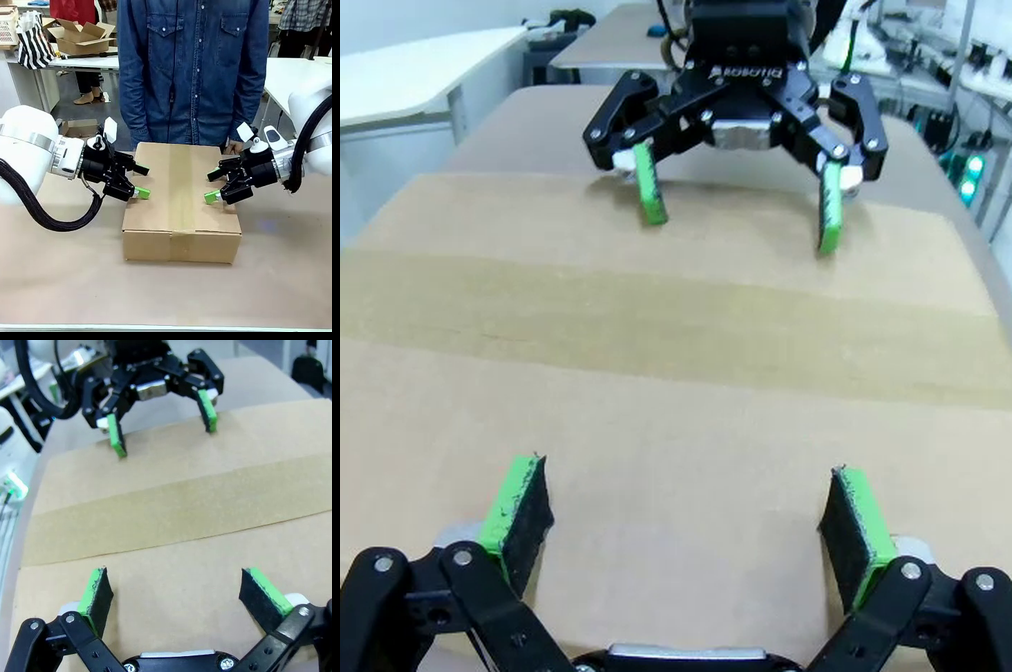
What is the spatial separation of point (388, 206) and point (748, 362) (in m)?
0.222

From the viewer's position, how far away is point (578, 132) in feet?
1.933

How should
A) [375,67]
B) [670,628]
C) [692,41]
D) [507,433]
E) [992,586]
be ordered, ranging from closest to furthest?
[992,586], [670,628], [507,433], [692,41], [375,67]

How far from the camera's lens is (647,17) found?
174.6cm

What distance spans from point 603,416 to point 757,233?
0.437ft

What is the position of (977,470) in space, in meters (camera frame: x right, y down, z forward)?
(0.105, 0.046, 0.157)

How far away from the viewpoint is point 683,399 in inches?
7.07

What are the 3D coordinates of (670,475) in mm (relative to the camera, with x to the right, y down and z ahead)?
(-2, 41, 150)

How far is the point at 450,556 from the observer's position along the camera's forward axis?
93 mm

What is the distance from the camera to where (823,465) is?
0.155 meters

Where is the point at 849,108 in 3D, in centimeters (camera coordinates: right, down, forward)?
(9.5, -12.5, 25.8)

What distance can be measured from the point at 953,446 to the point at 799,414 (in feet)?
0.192

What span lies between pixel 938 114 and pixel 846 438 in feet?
5.200

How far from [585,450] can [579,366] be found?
3.8 cm

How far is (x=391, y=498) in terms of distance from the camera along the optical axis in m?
0.138

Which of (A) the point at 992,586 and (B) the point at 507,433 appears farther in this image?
(B) the point at 507,433

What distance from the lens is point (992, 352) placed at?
20.0 cm

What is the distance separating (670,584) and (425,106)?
2.819 feet

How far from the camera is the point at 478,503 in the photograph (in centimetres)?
14.0

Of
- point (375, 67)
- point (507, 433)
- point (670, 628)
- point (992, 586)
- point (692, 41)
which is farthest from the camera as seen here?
point (375, 67)

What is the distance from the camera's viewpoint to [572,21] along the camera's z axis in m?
2.316

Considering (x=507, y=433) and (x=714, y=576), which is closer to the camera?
(x=714, y=576)

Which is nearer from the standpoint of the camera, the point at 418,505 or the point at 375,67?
the point at 418,505
